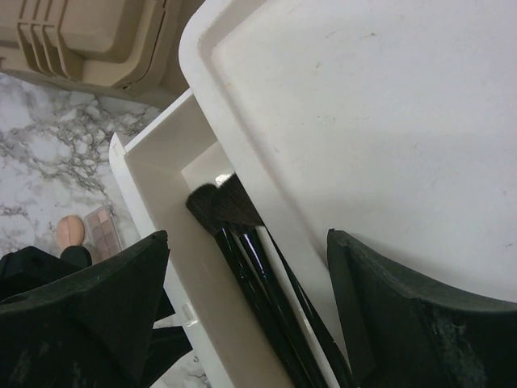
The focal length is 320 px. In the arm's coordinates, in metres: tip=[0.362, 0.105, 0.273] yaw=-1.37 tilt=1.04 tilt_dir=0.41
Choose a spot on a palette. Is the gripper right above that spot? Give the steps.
Palette: pixel (102, 234)
Spot straight below the gripper: (262, 237)
Offset right in the image ≈ -0.363 m
Offset up in the image ≈ 0.013 m
Image right, in the arm's axes = (cos(yaw), sin(yaw)) = (cos(-1.37), sin(-1.37)) = (0.199, -0.980)
Image up, in the arm's axes = (-sin(yaw), cos(yaw)) = (0.980, 0.199)
Move = offset right × image right + offset up × image up = -0.363 × (0.199, -0.980) + 0.013 × (0.980, 0.199) = (-0.059, 0.358) m
New position = tip + move = (0.362, 0.105) + (-0.059, 0.358) = (0.303, 0.463) m
Distance to move = √((-0.059)² + 0.358²) = 0.363 m
Lined up (within 0.02 m)? 0.363 ≥ 0.02, so no
